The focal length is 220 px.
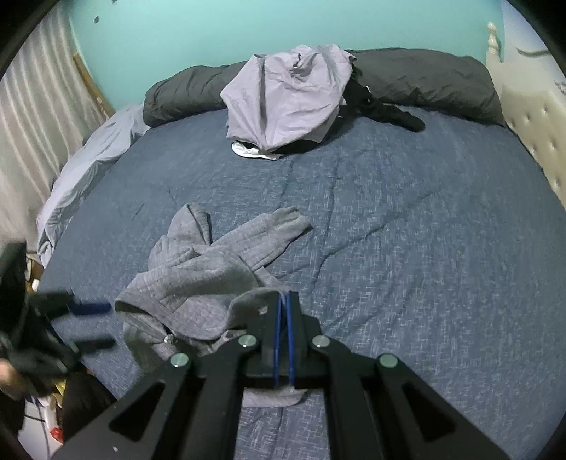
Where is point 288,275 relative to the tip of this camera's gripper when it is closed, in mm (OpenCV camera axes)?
(9, 17, 226)

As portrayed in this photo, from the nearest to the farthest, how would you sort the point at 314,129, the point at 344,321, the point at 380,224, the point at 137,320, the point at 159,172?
1. the point at 137,320
2. the point at 344,321
3. the point at 380,224
4. the point at 314,129
5. the point at 159,172

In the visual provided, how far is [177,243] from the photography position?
0.353 m

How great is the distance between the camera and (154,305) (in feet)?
0.786

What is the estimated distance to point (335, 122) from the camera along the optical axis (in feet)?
1.991

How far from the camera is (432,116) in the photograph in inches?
21.75

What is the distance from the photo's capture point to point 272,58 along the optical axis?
0.496 meters

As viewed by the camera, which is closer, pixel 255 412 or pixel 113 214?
pixel 255 412

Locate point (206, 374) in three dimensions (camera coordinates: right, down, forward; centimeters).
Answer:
(-2.6, 4.5, 6.1)

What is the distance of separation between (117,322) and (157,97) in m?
1.064

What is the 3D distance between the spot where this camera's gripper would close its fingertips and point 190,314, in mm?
188

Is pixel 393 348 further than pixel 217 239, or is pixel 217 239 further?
pixel 217 239

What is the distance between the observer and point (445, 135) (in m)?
0.488

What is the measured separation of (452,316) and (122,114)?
1.893 meters

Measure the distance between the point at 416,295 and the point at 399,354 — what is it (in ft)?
0.328

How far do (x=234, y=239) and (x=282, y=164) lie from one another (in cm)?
24.5

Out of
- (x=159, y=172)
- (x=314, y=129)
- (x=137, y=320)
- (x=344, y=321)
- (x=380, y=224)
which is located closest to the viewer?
(x=137, y=320)

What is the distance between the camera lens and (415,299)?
29.1cm

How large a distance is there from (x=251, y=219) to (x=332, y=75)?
0.480 metres

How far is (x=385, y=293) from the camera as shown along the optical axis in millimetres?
308

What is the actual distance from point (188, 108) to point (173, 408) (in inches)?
44.34

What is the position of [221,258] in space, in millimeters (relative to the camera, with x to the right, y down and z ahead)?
(-91, 23, 315)

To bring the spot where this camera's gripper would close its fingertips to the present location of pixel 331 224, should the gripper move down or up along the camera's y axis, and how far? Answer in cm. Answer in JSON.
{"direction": "up", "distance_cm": 7.0}

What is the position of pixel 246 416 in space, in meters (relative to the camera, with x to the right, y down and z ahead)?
(-0.051, 0.245, 0.232)

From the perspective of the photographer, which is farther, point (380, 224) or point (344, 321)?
point (380, 224)

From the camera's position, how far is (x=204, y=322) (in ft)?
0.844

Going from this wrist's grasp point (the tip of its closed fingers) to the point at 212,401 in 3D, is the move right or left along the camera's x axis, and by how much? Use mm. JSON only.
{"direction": "left", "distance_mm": 21}
